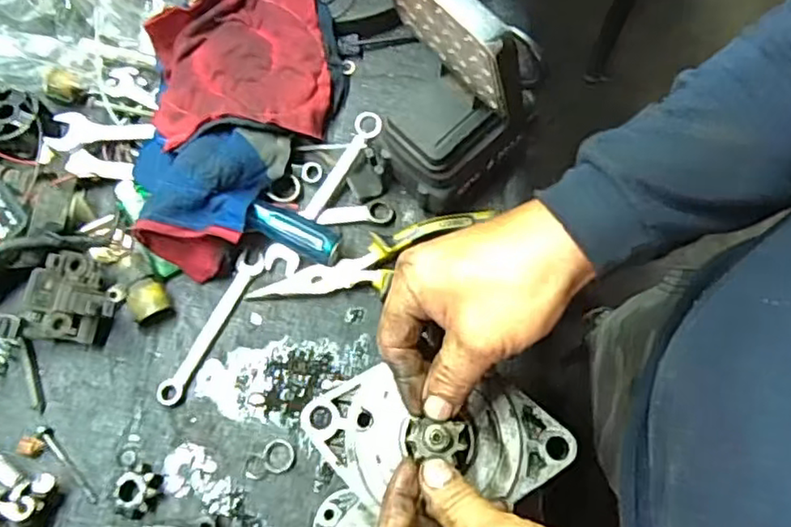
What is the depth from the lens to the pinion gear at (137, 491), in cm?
43.2
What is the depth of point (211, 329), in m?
0.474
